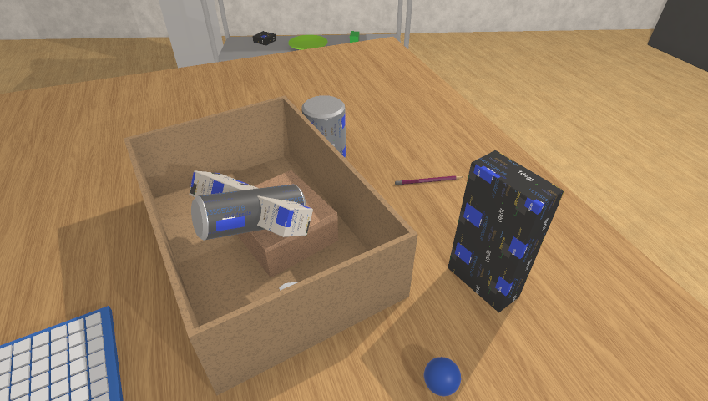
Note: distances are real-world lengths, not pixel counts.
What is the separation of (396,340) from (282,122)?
0.426 meters

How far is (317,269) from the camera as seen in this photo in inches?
23.68

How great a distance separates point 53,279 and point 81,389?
0.667 ft

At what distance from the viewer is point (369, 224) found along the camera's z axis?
587 mm

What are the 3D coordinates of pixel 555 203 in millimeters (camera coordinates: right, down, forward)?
(212, 3, 450)

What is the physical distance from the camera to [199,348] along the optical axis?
0.410 meters

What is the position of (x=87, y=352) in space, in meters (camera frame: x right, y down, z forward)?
(-0.309, 0.176, 0.497)

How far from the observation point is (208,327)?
0.402 m

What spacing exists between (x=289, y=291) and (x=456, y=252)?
24.9 cm

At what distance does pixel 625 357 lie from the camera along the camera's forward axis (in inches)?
19.90

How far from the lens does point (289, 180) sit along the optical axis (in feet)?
2.150

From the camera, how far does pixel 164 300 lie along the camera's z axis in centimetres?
56.7

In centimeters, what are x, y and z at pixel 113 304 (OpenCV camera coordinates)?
(-31.5, 13.6, 56.2)

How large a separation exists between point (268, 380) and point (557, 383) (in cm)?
32.6

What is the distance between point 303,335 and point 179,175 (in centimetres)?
37.7

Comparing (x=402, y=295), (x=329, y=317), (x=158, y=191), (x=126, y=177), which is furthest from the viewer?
(x=126, y=177)

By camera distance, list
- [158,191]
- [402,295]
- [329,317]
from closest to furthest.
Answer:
[329,317] < [402,295] < [158,191]

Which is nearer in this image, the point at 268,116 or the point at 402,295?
the point at 402,295

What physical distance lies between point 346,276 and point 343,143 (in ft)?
1.154

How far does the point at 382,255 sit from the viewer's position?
1.572 feet

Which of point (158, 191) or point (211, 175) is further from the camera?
point (158, 191)

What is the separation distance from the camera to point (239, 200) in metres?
0.511

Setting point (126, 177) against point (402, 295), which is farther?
point (126, 177)
